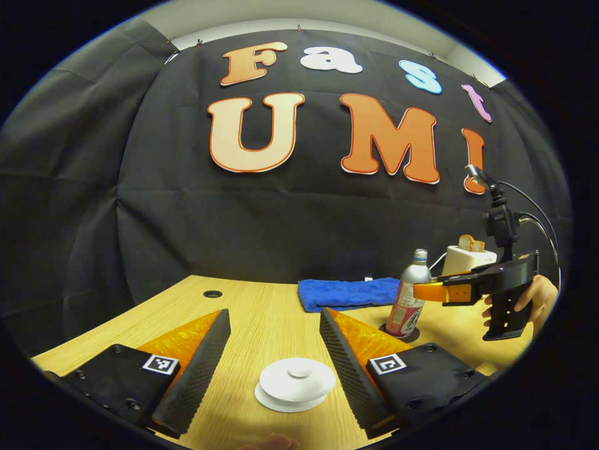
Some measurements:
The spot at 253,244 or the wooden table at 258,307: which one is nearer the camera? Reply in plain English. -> Measured from the camera, the closer of the spot at 253,244 and the wooden table at 258,307 is the wooden table at 258,307.
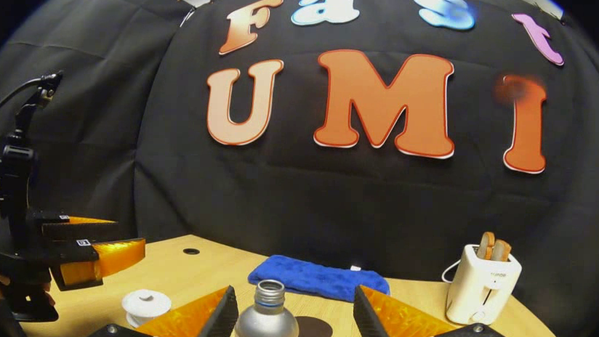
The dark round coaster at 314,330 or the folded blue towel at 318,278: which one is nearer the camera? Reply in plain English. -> Measured from the camera, the closer of the dark round coaster at 314,330 and the folded blue towel at 318,278 is the dark round coaster.
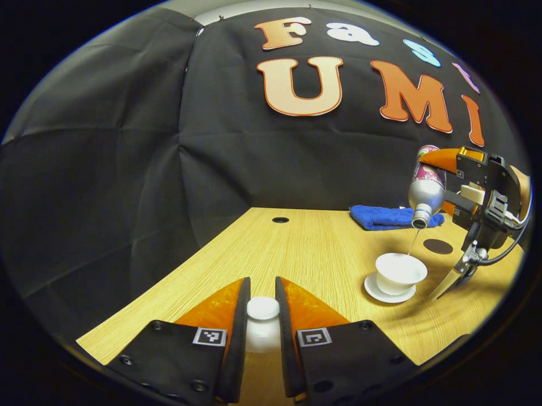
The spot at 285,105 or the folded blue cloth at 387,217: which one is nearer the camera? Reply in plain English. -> Measured from the camera, the closer of the spot at 285,105 and the folded blue cloth at 387,217 is the folded blue cloth at 387,217.
